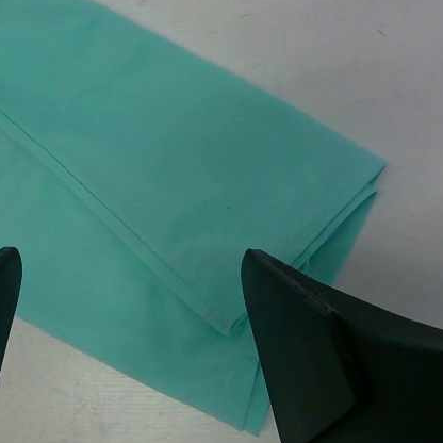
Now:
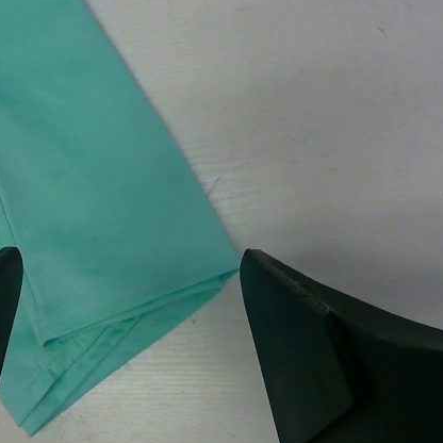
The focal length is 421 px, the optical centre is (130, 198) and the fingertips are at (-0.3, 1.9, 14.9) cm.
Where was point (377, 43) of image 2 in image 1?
[376, 44]
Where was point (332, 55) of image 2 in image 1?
[333, 57]
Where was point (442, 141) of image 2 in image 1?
out of view
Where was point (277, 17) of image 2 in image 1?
[279, 22]
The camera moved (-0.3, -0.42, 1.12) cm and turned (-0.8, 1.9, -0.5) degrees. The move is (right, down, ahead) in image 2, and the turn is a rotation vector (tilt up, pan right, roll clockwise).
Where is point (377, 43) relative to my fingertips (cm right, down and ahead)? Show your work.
Match in image 1: (376, 44)
Lens distortion: small
With the camera's turn undone = (376, 44) rotated by (0.8, -1.9, 0.5) degrees = (360, 42)
Disparity in x = 360 - 377 = -17 px
Pixels from centre = 360 - 130 = 230 px
Depth = (focal length × move right - pixels from centre × move ahead) / disparity = (421 × (-0.3) - 230 × 1.12) / (-17) = (-126.3 - 257.6) / (-17) = -383.9 / (-17) = 22.6 cm
Right of the camera ≈ 13.4 cm
Down from the camera ≈ -8.5 cm
Offset = (right, down, depth) - fingertips = (13.4, -8.5, 22.6) - (-0.3, 1.9, 14.9) = (13.7, -10.4, 7.7) cm
If I closed now, would that point be between the fingertips? no
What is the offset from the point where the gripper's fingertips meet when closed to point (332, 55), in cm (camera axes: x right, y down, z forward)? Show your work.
Match in image 1: (333, 57)
Lens distortion: small
With the camera's turn undone = (333, 57) rotated by (0.8, -1.9, 0.5) degrees = (318, 54)
Disparity in x = 318 - 332 = -14 px
Pixels from centre = 318 - 130 = 188 px
Depth = (focal length × move right - pixels from centre × move ahead) / disparity = (421 × (-0.3) - 188 × 1.12) / (-14) = (-126.3 - 210.56) / (-14) = -336.86 / (-14) = 24.1 cm
Right of the camera ≈ 11.7 cm
Down from the camera ≈ -8.3 cm
Offset = (right, down, depth) - fingertips = (11.7, -8.3, 24.1) - (-0.3, 1.9, 14.9) = (12.0, -10.2, 9.2) cm
If I closed now, would that point be between the fingertips? no
